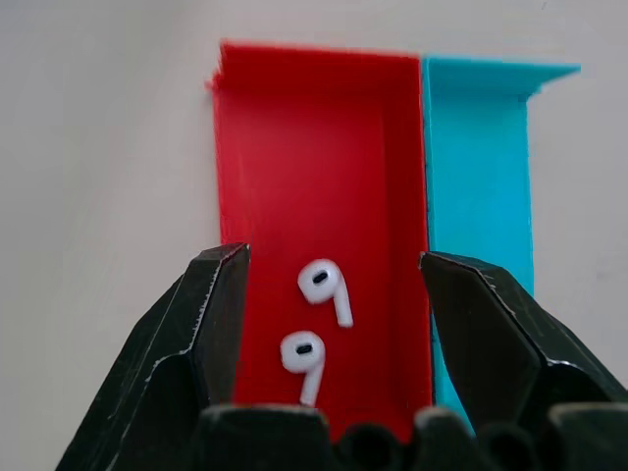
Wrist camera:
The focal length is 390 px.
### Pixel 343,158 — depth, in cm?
18.6cm

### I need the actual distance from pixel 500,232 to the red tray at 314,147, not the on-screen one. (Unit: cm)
10.7cm

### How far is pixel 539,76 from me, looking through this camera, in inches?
7.0in

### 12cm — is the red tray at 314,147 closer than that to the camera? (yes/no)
No

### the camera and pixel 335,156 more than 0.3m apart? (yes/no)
No

